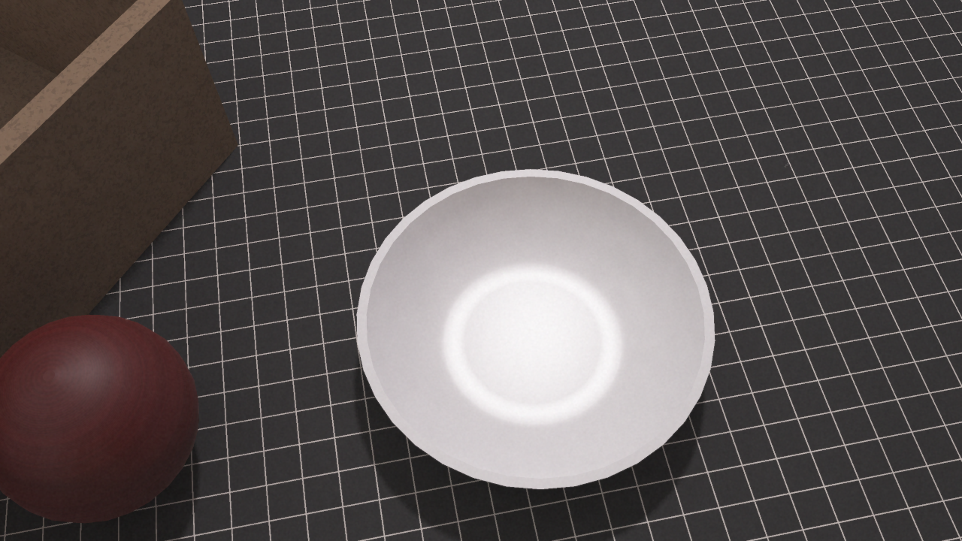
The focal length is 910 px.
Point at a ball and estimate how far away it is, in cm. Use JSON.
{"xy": [93, 418], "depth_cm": 23.0}
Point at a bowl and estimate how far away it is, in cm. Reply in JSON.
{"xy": [535, 329], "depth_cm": 29.7}
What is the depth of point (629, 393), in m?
0.283
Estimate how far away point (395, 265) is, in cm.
29.3
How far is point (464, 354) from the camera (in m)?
0.293
